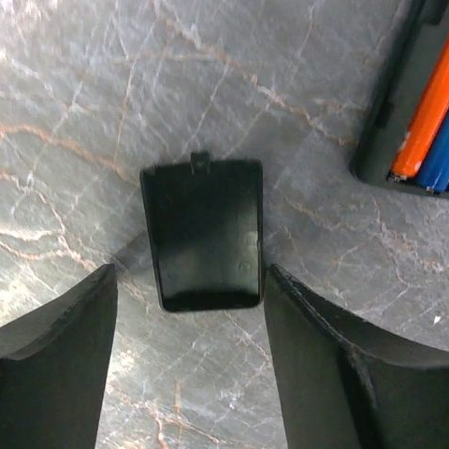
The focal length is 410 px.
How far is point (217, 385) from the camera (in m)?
0.181
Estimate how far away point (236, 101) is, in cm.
12.3
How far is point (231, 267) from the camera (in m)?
0.146
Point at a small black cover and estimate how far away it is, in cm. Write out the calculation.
Position in the image: (204, 235)
Edge pixels: (147, 232), (262, 230)
Size in the image = √((262 - 147)² + (232 - 230)²) = 115 px
Actual size ≈ 4.0 cm
Distance = focal length · actual size / size in the image = 410 · 4.0 / 115 = 14.3 cm
